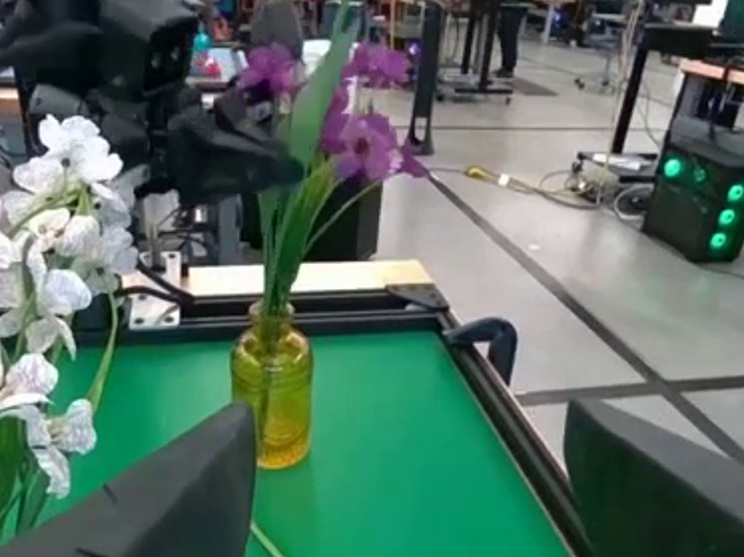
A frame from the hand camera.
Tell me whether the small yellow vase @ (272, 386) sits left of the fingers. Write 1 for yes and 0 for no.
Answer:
1
